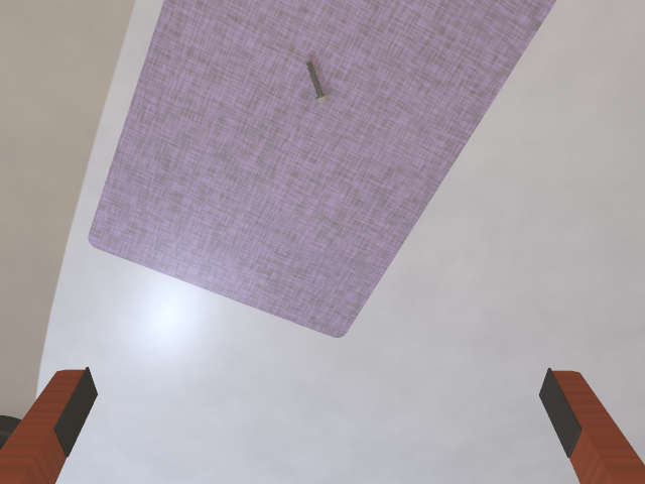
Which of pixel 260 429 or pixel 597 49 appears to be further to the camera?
pixel 260 429

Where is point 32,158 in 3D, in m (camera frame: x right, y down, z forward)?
(-0.225, -0.065, 0.392)

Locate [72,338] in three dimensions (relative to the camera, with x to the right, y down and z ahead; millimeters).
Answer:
(-234, 90, 471)

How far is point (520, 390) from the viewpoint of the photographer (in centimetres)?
52.5

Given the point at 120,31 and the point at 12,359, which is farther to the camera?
the point at 12,359

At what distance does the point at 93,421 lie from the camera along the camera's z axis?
520 millimetres

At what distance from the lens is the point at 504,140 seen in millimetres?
401

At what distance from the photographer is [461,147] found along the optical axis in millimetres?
401

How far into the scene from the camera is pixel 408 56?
1.207 feet

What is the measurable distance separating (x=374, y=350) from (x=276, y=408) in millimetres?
123

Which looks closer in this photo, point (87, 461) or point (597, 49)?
point (597, 49)

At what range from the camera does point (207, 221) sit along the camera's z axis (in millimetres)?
421

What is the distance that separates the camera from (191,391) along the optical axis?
50.7 cm

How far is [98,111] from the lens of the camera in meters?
0.377

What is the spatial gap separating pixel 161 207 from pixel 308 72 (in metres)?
0.161

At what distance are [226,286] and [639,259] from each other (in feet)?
1.229

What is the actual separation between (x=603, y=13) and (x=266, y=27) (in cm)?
24.1
